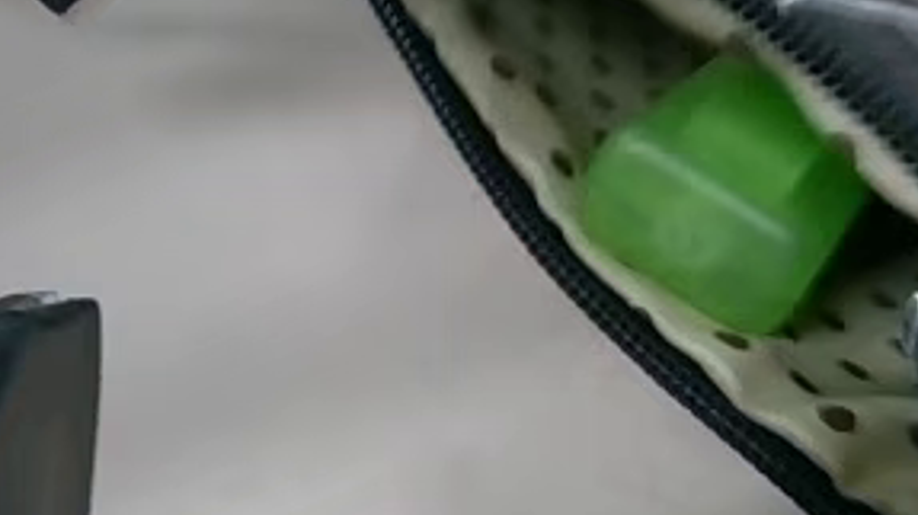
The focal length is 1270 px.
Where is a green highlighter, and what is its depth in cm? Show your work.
Location: (714, 190)
Edge pixels: (630, 121), (826, 260)
Size in pixels = sqrt((826 - 630)^2 + (260 - 121)^2) = 240 px
Real size ≈ 2.7 cm
Depth = focal length * real size / size in pixels = 1270 * 2.7 / 240 = 14.3 cm
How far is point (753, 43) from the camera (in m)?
0.145
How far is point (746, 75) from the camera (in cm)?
14.9
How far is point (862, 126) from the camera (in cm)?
13.8
